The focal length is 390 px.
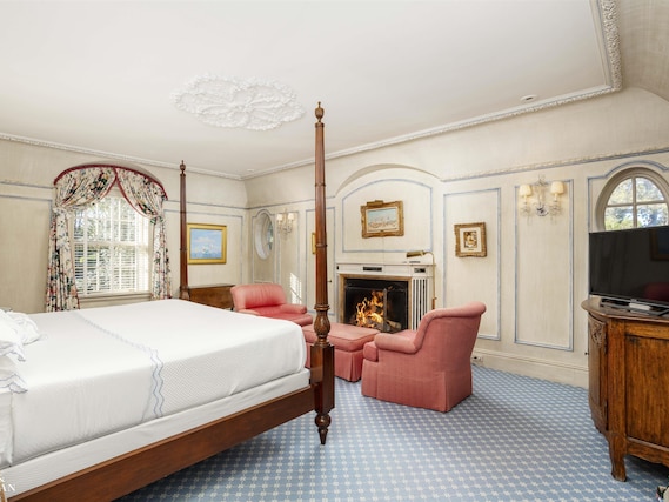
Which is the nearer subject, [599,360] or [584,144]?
[599,360]

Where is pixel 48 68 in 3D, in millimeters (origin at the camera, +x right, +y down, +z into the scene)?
(-2263, -1443, 3028)

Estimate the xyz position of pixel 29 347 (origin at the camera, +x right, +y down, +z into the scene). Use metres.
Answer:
(-1.67, 0.53, 2.09)

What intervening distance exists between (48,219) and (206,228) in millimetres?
2406

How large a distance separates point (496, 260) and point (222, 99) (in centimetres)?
342

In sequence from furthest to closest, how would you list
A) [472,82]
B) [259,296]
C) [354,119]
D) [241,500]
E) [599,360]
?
[259,296] → [354,119] → [472,82] → [599,360] → [241,500]

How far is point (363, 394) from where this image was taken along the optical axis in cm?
367

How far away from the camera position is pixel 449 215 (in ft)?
16.3

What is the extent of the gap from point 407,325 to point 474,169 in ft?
6.92

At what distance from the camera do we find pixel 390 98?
378 centimetres

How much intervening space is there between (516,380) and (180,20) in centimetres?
439

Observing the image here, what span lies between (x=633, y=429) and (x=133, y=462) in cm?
270

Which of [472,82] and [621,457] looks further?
[472,82]

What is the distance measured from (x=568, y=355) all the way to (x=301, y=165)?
4483 millimetres

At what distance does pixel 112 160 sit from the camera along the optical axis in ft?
18.7

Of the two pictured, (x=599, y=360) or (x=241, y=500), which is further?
(x=599, y=360)

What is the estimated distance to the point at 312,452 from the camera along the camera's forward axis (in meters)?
2.63

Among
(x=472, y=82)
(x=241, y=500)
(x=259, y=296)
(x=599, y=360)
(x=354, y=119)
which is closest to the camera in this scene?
(x=241, y=500)

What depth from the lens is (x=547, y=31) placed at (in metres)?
2.68

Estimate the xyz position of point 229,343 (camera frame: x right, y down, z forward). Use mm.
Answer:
(-617, 546, 2291)

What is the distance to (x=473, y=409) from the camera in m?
3.38

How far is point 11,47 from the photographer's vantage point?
2708mm

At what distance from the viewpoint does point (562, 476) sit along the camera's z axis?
238 cm
